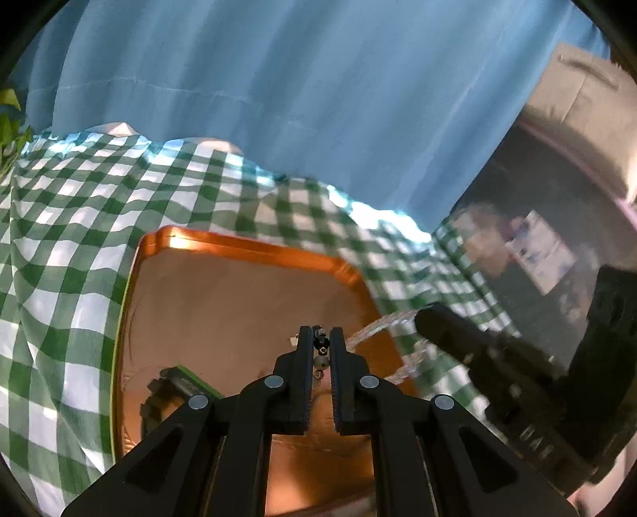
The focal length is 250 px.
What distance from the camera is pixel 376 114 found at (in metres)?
0.335

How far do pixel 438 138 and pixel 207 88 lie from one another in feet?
1.381

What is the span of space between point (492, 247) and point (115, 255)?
2.232ft

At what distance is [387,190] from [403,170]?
51 millimetres

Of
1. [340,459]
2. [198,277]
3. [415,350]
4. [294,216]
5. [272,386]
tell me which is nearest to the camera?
[272,386]

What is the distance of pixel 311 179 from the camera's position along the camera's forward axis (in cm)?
41.2

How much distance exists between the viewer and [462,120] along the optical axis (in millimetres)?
370

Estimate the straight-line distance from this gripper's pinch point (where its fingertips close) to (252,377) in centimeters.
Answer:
8.0

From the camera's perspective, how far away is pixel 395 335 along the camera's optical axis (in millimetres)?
277

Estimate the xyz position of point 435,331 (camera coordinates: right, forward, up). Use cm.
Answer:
(6.3, 12.0, -3.4)

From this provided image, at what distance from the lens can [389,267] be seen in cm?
37.7

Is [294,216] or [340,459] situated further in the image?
[294,216]

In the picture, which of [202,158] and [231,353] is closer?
[231,353]

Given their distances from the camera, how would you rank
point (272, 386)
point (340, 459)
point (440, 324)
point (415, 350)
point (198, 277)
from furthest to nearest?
point (415, 350) > point (198, 277) > point (340, 459) > point (440, 324) > point (272, 386)

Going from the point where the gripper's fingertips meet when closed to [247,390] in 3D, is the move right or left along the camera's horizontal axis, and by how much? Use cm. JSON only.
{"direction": "left", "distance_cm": 2.4}

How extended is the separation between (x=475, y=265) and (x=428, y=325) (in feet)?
1.636

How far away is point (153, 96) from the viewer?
24.0cm

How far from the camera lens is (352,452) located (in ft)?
0.504

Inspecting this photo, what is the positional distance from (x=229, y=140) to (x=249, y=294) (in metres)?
0.316

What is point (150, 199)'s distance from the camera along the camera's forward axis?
0.753 feet

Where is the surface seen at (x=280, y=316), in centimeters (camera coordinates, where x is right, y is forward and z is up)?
(-3.6, 22.4, -4.4)

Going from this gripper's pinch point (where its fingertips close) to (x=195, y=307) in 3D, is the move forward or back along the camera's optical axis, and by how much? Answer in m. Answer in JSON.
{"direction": "forward", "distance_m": 0.055}

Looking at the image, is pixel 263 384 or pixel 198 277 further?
pixel 198 277

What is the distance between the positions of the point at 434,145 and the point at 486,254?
0.969ft

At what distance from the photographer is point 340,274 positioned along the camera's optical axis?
30.7 cm

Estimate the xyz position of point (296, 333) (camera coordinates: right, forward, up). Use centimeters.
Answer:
(-2.1, 21.8, -5.9)

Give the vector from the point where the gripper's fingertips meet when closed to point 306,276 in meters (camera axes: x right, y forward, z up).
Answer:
(-0.015, 0.148, 0.026)
